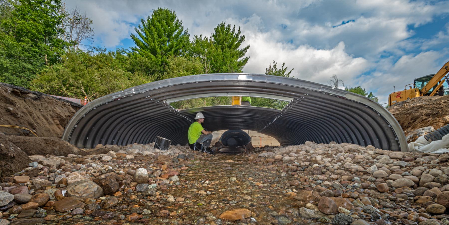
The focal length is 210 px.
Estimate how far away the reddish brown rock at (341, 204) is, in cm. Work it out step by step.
Edge pixels: (329, 198), (351, 202)
Physical size ≈ 27.6 cm
Size in the image = √((351 − 329)² + (202 − 198)²) = 22 px
Distance = focal length × physical size ÷ size in the image = 210 × 27.6 ÷ 22 = 263.5 cm
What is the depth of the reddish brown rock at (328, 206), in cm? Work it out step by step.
Edge pixels: (317, 207), (337, 207)
Physical size ≈ 24.2 cm
Size in the image = 337 − 317 = 20 px
Distance = focal length × physical size ÷ size in the image = 210 × 24.2 ÷ 20 = 254.1 cm
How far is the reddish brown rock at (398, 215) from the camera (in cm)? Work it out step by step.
Edge pixels: (390, 214), (408, 214)
Physical size ≈ 20.3 cm
Size in the image = 408 − 390 = 18 px
Distance = focal length × physical size ÷ size in the image = 210 × 20.3 ÷ 18 = 236.8 cm
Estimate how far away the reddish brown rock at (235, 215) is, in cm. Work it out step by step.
Edge pixels: (219, 216), (251, 212)
Physical size ≈ 36.8 cm
Size in the image = √((251 − 219)² + (216 − 212)²) = 32 px
Distance = focal length × physical size ÷ size in the image = 210 × 36.8 ÷ 32 = 241.5 cm
